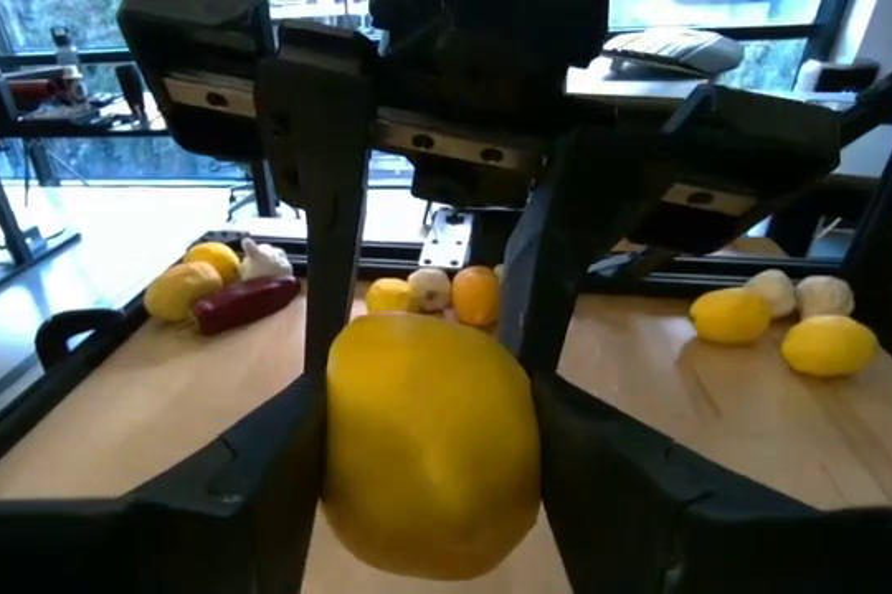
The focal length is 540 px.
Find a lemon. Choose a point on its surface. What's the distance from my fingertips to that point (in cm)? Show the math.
Where the fingertips would meet: at (434, 395), depth ~ 11.0 cm
Lemon: at (830, 347), depth ~ 42.5 cm
Forward = object depth - fingertip depth = 42.5 - 11.0 = 31.5 cm
Right of the fingertips ~ 34.8 cm
Down from the fingertips ~ 1.7 cm
Distance = sqrt(forward**2 + right**2 + down**2) = sqrt(31.5**2 + 34.8**2 + 1.7**2) = 47.0 cm
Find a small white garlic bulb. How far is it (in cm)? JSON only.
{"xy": [826, 294], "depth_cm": 48.6}
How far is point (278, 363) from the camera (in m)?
0.491
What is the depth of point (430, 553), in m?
0.089
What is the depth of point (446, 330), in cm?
10.7
